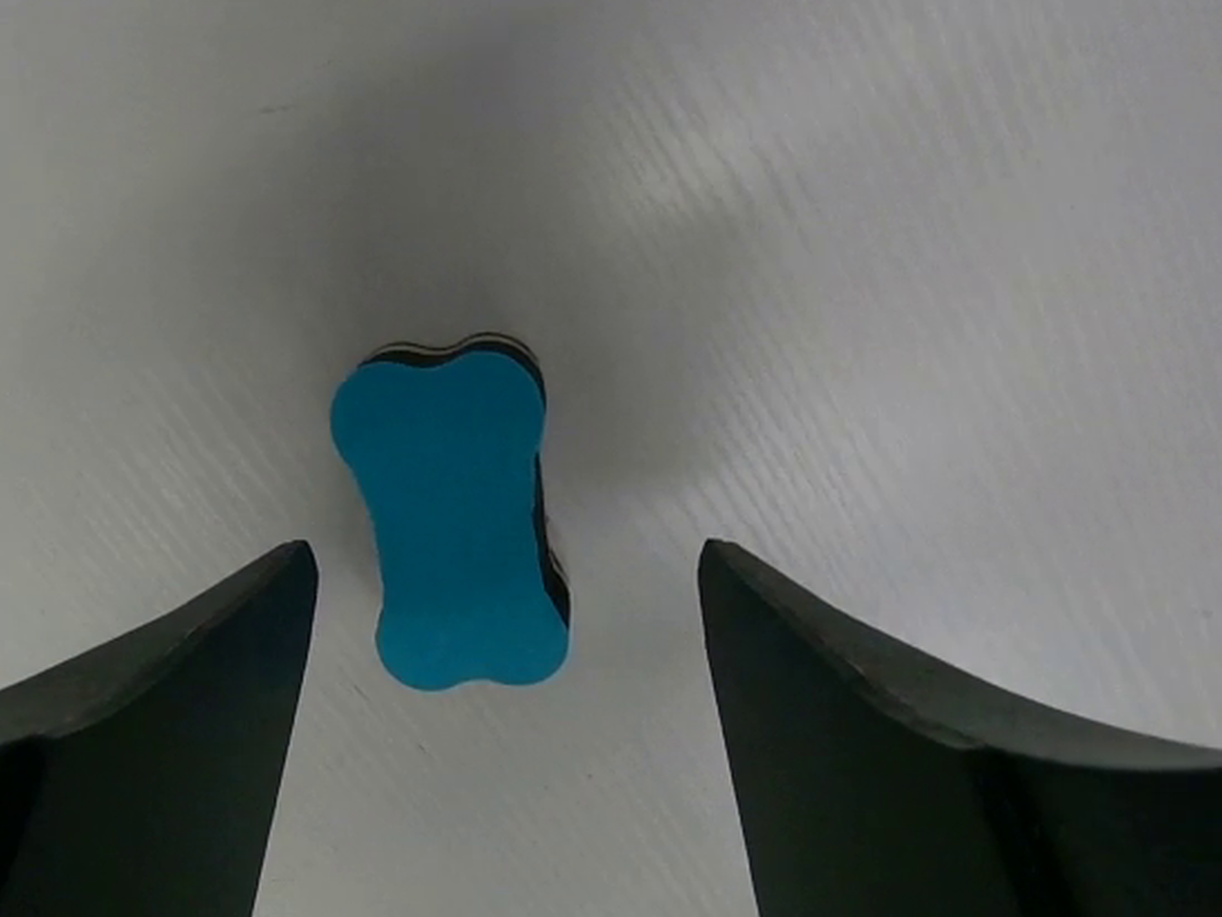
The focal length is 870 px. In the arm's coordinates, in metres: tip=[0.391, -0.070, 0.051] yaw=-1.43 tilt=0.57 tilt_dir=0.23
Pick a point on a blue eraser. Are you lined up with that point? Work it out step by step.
Blue eraser: pixel (435, 429)
Where the gripper would land: (511, 517)
Offset right in the picture ~ -0.015 m
Offset up in the picture ~ 0.018 m
Picture right, in the arm's axes = (cos(yaw), sin(yaw)) = (cos(-1.43), sin(-1.43)) = (0.140, -0.990)
Picture up, in the arm's axes = (-sin(yaw), cos(yaw)) = (0.990, 0.140)
Move = offset right * picture right + offset up * picture up = -0.015 * (0.140, -0.990) + 0.018 * (0.990, 0.140) = (0.016, 0.017) m
Target = tip + move = (0.391, -0.070) + (0.016, 0.017) = (0.407, -0.053) m
Distance to move = sqrt(0.016**2 + 0.017**2) = 0.023 m
Lined up (within 0.02 m)? 0.023 >= 0.02, so no
